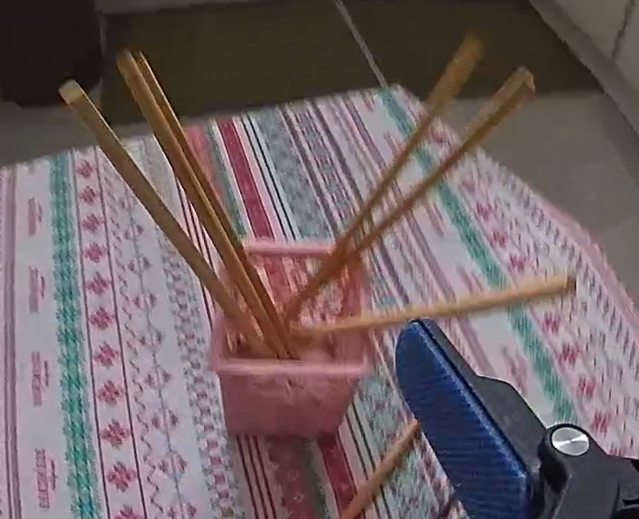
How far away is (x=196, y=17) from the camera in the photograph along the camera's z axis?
1046 millimetres

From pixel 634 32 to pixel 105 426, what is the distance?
3.371 feet

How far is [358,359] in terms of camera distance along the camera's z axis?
0.264 metres

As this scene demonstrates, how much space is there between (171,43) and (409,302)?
2.692 ft

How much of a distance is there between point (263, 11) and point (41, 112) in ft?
1.675

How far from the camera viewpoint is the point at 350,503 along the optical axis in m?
0.311

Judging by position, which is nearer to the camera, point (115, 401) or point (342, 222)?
point (115, 401)

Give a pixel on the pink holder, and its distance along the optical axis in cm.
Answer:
[287,377], 25.4 cm

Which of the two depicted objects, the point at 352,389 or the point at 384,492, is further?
the point at 384,492

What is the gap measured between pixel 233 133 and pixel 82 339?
21.6 cm

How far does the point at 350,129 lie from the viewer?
0.481m

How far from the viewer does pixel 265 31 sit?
1038 mm

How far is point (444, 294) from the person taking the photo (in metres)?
0.403

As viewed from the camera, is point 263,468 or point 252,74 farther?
point 252,74

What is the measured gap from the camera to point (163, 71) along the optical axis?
0.938 m

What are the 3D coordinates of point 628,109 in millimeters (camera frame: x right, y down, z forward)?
(629, -255, 952)

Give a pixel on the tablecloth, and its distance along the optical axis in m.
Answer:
[30,486], 0.287 m

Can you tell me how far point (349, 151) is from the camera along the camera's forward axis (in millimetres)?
468

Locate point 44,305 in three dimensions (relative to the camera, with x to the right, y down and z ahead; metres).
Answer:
(-0.192, 0.037, 0.361)
